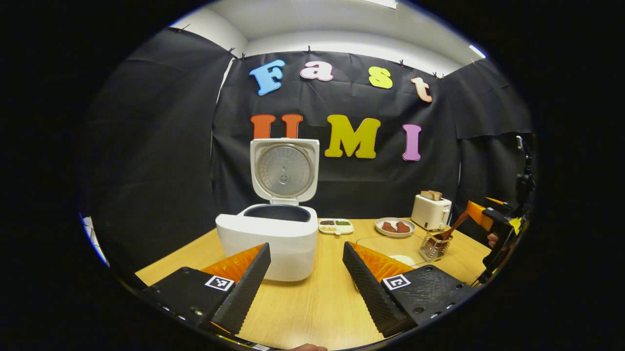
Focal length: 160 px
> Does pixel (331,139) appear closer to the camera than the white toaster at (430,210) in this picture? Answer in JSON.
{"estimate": false}
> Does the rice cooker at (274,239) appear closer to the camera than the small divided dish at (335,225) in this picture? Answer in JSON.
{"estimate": true}
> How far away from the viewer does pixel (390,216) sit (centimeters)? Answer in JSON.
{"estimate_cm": 95.2}
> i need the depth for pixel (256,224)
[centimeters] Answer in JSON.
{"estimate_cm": 26.6}
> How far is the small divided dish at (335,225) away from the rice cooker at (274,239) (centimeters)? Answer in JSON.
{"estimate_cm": 44.4}
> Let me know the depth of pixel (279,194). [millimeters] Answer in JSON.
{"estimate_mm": 514}
